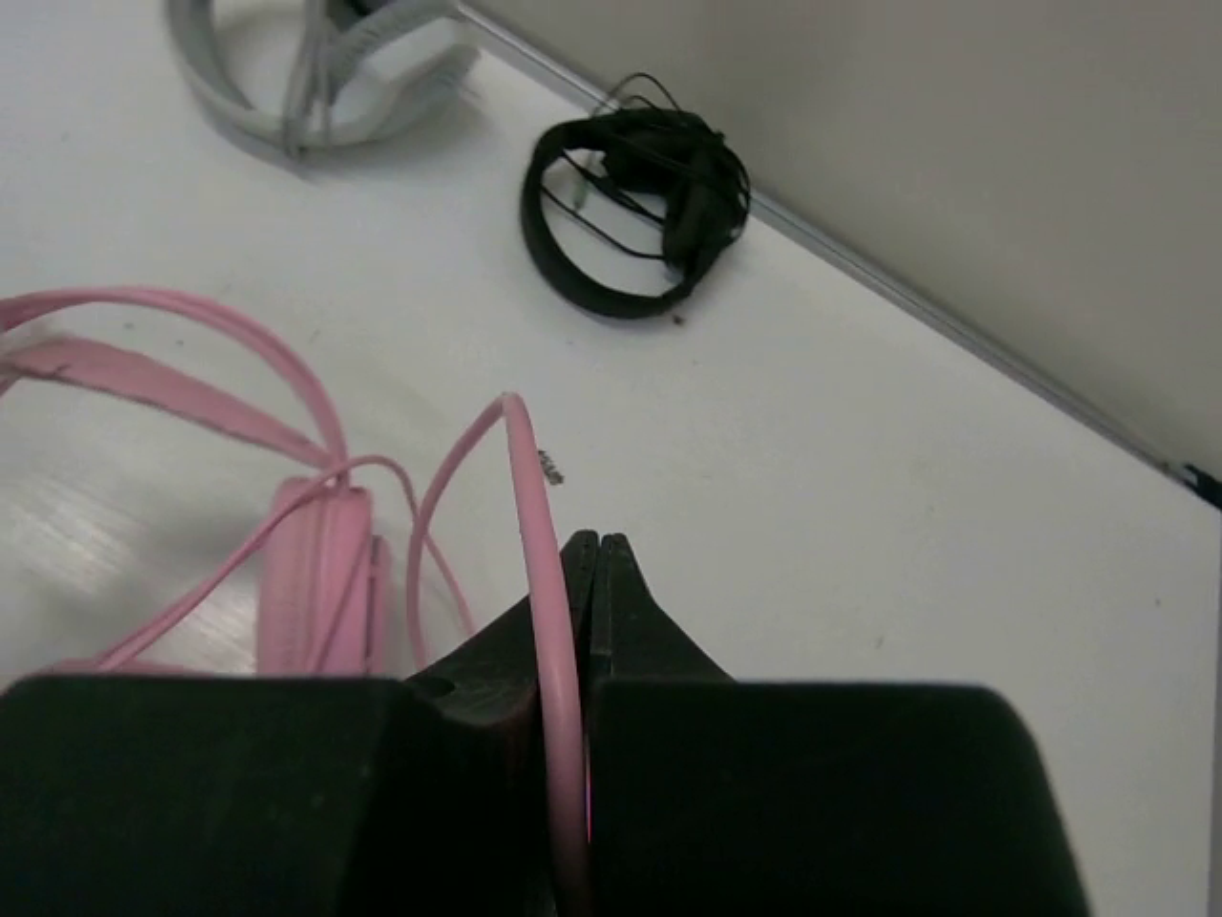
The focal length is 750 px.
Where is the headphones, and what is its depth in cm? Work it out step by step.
Position in the image: (669, 153)
Opposite edges: (520, 213), (747, 213)
Size in pixels = 747 - 520 = 227 px
Physical size ≈ 17.1 cm
Distance = focal length · physical size / size in pixels = 750 · 17.1 / 227 = 56.5 cm
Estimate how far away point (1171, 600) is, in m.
0.62
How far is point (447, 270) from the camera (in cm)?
53.9
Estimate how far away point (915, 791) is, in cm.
3.1
